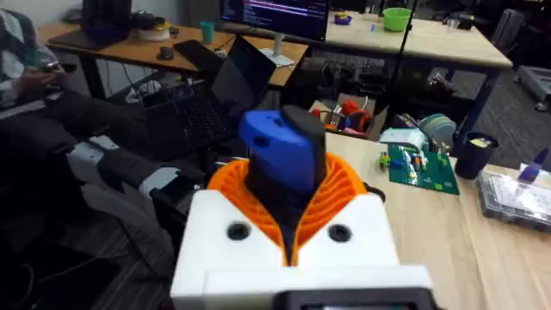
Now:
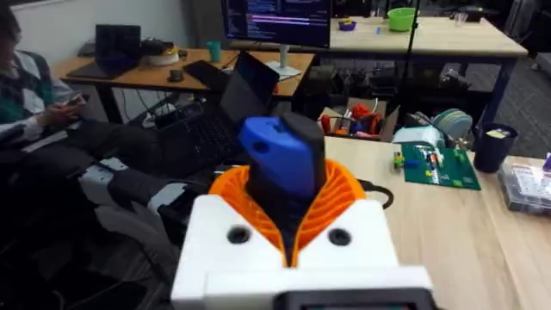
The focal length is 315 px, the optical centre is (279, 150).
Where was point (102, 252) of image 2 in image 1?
[76, 228]
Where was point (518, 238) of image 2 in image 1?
[490, 244]
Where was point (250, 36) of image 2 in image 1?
[246, 21]
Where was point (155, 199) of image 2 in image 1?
[147, 182]
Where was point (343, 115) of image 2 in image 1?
[332, 110]
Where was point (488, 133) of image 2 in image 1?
[471, 141]
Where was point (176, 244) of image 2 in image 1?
[166, 228]
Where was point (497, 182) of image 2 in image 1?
[475, 189]
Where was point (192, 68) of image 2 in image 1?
[183, 47]
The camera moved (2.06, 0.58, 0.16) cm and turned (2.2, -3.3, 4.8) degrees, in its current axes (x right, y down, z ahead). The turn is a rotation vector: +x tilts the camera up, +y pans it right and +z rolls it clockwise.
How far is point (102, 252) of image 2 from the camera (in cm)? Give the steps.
Same point in image 1: (76, 228)
Lens distortion: small
Without the rotation = (76, 228) rotated by (-2.2, 3.3, -4.8) degrees = (106, 254)
Parallax in x = 106 − 102 = 4 px, too small to triangulate
Depth by eye ≈ 171.2 cm
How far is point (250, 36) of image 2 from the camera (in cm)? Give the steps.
Same point in image 1: (246, 21)
Lens distortion: small
Without the rotation = (246, 21) rotated by (-2.2, 3.3, -4.8) degrees = (255, 38)
Parallax in x = 255 − 250 = 5 px, too small to triangulate
Depth by eye ≈ 163.7 cm
